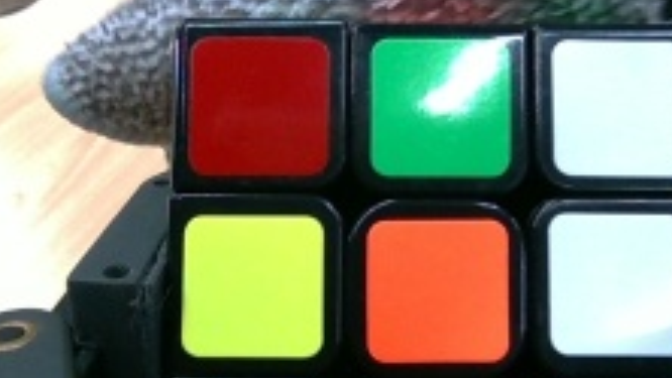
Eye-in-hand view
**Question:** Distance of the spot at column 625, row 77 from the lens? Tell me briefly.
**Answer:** Estimated at 7.9 centimeters.

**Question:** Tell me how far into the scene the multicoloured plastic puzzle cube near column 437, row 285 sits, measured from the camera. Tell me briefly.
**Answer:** Close to 7.8 centimeters.

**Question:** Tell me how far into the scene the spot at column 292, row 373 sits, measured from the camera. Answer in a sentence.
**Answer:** It's about 7.9 centimeters away.

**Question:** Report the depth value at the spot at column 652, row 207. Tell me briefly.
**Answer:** Depth: 7.8 centimeters.

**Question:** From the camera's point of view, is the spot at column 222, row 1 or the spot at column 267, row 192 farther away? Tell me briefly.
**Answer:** The spot at column 222, row 1, by depth.

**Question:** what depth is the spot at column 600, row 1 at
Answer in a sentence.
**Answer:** That's 11.0 centimeters.

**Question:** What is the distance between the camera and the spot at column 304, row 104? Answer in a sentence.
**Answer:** I'd say 8.1 centimeters.

